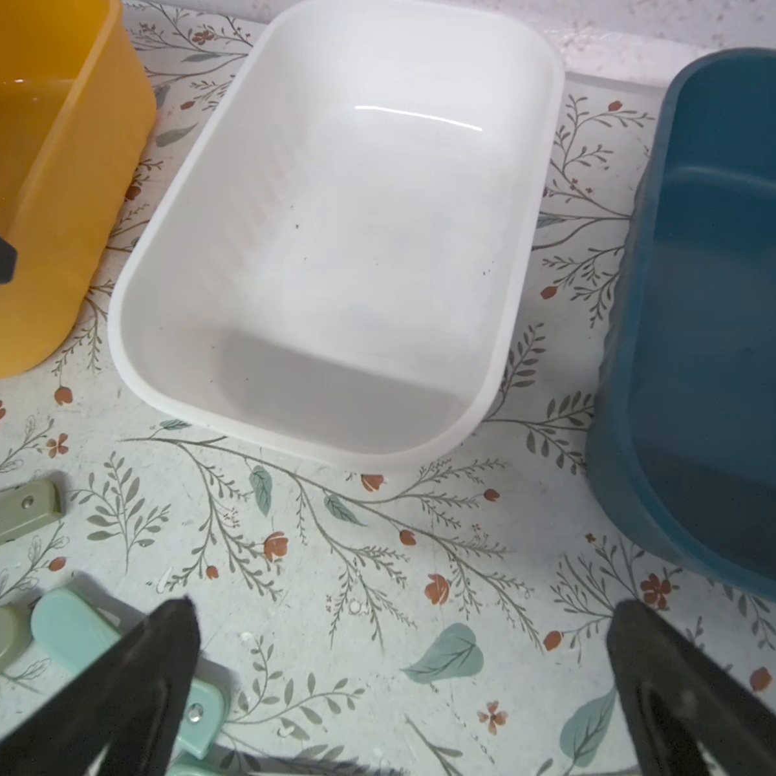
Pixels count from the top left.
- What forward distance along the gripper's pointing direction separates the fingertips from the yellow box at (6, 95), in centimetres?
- roughly 29.5 cm
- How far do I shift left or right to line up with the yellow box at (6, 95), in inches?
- 11.3 in to the left
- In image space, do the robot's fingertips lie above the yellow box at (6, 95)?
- no
